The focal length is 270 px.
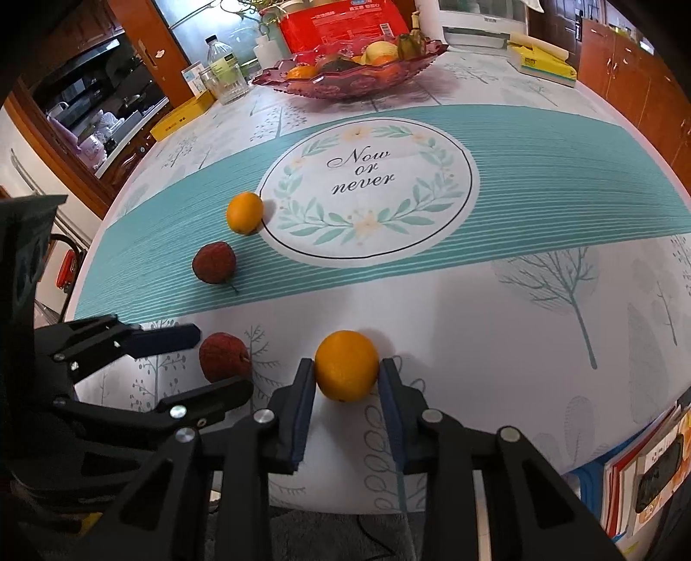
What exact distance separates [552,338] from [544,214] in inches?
3.95

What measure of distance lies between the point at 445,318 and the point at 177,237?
27.1cm

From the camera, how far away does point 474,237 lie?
0.526ft

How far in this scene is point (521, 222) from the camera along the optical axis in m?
0.156

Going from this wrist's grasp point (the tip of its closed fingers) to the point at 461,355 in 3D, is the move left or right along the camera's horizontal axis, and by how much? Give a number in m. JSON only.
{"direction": "right", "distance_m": 0.061}

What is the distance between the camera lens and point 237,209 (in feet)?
0.622

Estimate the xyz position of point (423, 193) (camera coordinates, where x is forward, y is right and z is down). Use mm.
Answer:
(186, 59, -79)

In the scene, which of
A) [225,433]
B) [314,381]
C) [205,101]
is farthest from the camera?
[205,101]

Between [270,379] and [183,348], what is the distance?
0.067 m

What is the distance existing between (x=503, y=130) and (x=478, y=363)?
25.1 cm

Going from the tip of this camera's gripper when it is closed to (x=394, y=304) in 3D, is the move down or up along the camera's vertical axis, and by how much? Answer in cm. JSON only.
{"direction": "up", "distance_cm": 3.2}

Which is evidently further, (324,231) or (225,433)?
(324,231)

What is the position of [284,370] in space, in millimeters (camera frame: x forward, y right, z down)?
(151, -37, 44)

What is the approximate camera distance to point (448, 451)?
6.0 cm

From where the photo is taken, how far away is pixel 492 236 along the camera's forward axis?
157 millimetres

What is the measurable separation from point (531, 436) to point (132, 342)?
0.773 feet

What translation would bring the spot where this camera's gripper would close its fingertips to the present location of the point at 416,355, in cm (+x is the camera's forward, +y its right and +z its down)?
(0.8, 3.7, -0.5)

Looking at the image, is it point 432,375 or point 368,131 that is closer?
point 432,375

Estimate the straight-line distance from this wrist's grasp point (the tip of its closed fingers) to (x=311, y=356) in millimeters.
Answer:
31

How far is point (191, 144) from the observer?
375 millimetres

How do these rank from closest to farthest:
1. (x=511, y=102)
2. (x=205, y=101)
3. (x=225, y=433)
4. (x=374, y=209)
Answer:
(x=225, y=433), (x=374, y=209), (x=511, y=102), (x=205, y=101)

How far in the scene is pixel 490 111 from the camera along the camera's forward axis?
225mm

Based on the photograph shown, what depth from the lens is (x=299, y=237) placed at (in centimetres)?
19.3

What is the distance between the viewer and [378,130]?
239 millimetres

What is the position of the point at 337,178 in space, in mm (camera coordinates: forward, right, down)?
(214, -8, -103)

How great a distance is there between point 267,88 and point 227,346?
22.70 inches

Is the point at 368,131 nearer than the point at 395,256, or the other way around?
the point at 395,256
